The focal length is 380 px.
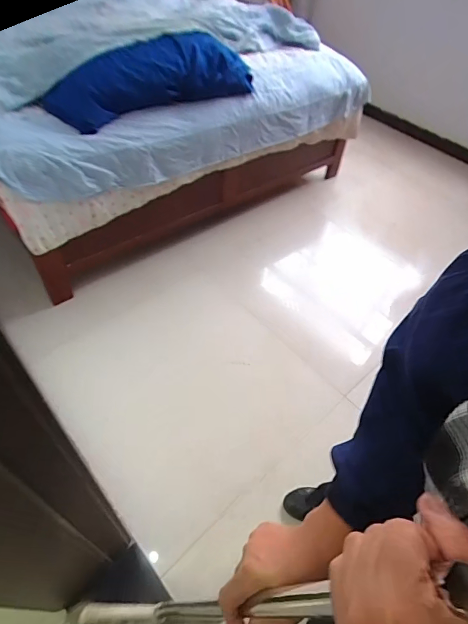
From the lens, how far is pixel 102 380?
4.144ft

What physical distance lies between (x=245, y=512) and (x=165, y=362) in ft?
1.90

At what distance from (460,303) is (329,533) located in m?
0.25

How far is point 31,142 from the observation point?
110.0 cm

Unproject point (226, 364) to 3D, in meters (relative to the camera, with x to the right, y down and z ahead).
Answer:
(-0.027, 0.185, 1.337)

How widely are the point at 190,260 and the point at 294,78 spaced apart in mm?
891

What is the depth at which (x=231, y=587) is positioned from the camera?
14.05 inches

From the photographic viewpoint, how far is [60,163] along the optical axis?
44.45 inches

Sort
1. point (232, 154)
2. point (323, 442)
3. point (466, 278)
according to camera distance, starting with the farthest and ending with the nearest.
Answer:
point (232, 154) → point (323, 442) → point (466, 278)

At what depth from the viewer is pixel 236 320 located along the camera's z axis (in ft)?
4.57

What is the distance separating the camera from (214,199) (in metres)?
1.63

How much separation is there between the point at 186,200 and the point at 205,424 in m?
0.88

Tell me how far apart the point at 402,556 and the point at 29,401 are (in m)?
0.33

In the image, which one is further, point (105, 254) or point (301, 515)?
point (105, 254)

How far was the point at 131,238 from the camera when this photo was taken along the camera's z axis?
1.44m

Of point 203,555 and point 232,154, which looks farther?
point 232,154

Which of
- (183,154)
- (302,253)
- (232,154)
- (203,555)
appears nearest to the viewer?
(203,555)

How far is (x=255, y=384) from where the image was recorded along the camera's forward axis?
132.5 cm

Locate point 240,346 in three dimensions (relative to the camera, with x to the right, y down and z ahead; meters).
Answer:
(0.024, 0.127, 1.370)

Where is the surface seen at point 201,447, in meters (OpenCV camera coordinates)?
(-0.102, 0.432, 1.197)

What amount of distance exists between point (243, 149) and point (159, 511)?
1301 mm

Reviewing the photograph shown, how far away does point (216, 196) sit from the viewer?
1619 millimetres
